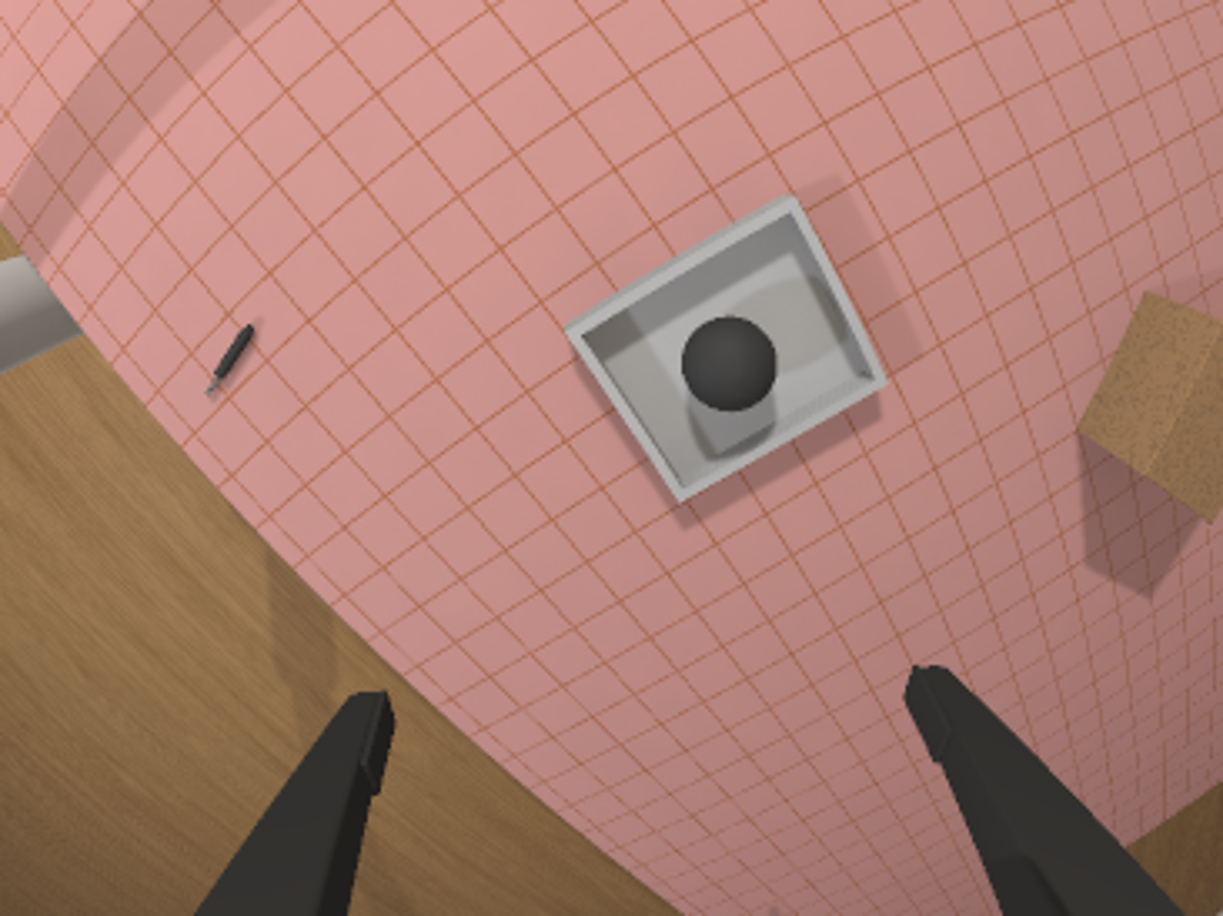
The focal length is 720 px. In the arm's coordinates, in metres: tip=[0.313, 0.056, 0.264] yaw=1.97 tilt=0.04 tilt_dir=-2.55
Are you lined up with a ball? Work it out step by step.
Ball: pixel (730, 362)
Where the gripper would land: (598, 293)
Offset right in the image ≈ 0.070 m
Offset up in the image ≈ -0.029 m
Image right, in the arm's axes = (cos(yaw), sin(yaw)) = (cos(1.97), sin(1.97)) = (-0.389, 0.921)
Image up, in the arm's axes = (-sin(yaw), cos(yaw)) = (-0.921, -0.389)
Move = offset right * image right + offset up * image up = 0.070 * (-0.389, 0.921) + (-0.029) * (-0.921, -0.389) = (-0.001, 0.076) m
New position = tip + move = (0.313, 0.056) + (-0.001, 0.076) = (0.312, 0.132) m
Distance to move = sqrt((-0.001)^2 + 0.076^2) = 0.076 m
Lined up (within 0.02 m)? 0.076 >= 0.02, so no
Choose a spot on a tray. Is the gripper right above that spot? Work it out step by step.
Tray: pixel (756, 289)
Where the gripper would land: (598, 293)
Offset right in the image ≈ 0.096 m
Offset up in the image ≈ 0.005 m
Image right, in the arm's axes = (cos(yaw), sin(yaw)) = (cos(1.97), sin(1.97)) = (-0.389, 0.921)
Image up, in the arm's axes = (-sin(yaw), cos(yaw)) = (-0.921, -0.389)
Move = offset right * image right + offset up * image up = 0.096 * (-0.389, 0.921) + 0.005 * (-0.921, -0.389) = (-0.042, 0.086) m
New position = tip + move = (0.313, 0.056) + (-0.042, 0.086) = (0.271, 0.142) m
Distance to move = sqrt((-0.042)^2 + 0.086^2) = 0.096 m
Lined up (within 0.02 m)? 0.096 >= 0.02, so no
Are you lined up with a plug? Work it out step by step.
Plug: pixel (232, 356)
Where the gripper would land: (598, 293)
Offset right in the image ≈ -0.239 m
Offset up in the image ≈ -0.019 m
Image right, in the arm's axes = (cos(yaw), sin(yaw)) = (cos(1.97), sin(1.97)) = (-0.389, 0.921)
Image up, in the arm's axes = (-sin(yaw), cos(yaw)) = (-0.921, -0.389)
Move = offset right * image right + offset up * image up = -0.239 * (-0.389, 0.921) + (-0.019) * (-0.921, -0.389) = (0.110, -0.213) m
New position = tip + move = (0.313, 0.056) + (0.110, -0.213) = (0.423, -0.157) m
Distance to move = sqrt(0.110^2 + (-0.213)^2) = 0.240 m
Lined up (within 0.02 m)? 0.240 >= 0.02, so no
